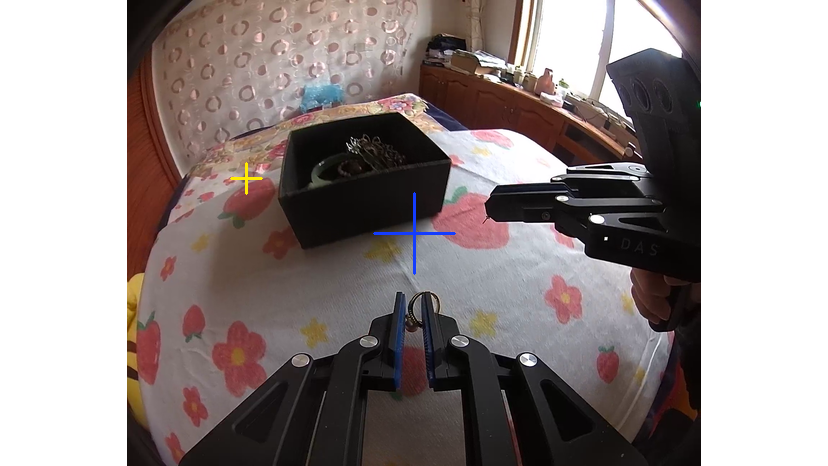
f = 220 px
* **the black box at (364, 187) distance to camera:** 14.3 centimetres
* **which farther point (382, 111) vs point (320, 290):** Point (382, 111)
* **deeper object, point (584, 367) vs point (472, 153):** Point (472, 153)
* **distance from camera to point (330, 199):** 13.9 centimetres
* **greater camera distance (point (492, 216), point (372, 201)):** Point (372, 201)
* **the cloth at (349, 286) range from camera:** 14.9 centimetres
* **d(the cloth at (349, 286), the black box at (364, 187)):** 7.0 centimetres
